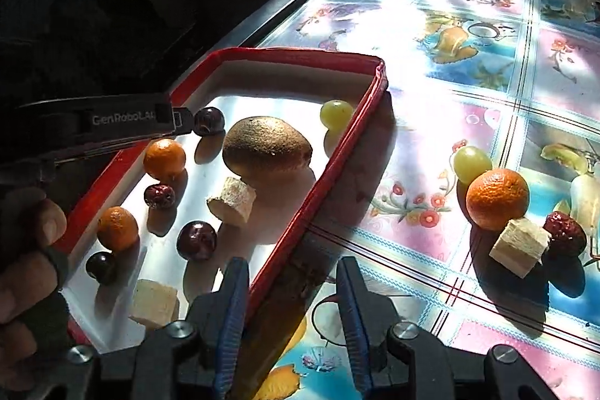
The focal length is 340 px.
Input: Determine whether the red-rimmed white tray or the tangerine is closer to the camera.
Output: tangerine
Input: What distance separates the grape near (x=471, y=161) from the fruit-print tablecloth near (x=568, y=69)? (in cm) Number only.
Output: 16.3
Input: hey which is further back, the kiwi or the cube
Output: kiwi
